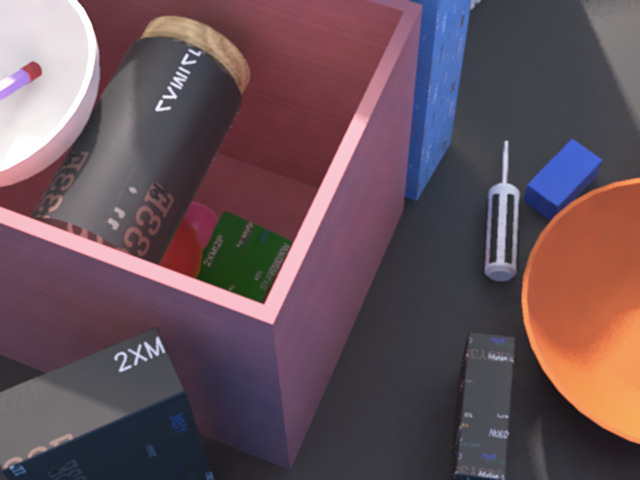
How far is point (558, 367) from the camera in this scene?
74.7cm

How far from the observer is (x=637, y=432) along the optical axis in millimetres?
724

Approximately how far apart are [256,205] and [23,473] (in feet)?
1.017

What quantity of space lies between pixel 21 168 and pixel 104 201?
49mm

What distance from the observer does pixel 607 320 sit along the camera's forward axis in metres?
0.784

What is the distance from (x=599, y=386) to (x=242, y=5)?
12.81 inches

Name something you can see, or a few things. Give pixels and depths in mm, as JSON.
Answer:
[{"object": "block", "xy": [562, 179], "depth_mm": 815}, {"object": "screwdriver", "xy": [502, 227], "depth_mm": 798}]

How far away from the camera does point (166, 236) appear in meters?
0.653

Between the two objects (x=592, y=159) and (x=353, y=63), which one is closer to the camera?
(x=353, y=63)

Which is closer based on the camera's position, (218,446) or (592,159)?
(218,446)

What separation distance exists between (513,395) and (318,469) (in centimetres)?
13.3

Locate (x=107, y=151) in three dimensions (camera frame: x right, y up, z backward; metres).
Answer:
(-0.114, 0.047, -0.640)

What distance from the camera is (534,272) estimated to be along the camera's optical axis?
2.484 feet

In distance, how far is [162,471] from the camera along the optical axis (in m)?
0.650

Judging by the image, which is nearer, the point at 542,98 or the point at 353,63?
the point at 353,63

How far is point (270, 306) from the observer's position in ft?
1.819

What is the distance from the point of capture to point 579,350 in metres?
0.772

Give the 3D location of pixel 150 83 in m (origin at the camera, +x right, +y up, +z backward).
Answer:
(-0.093, 0.086, -0.659)
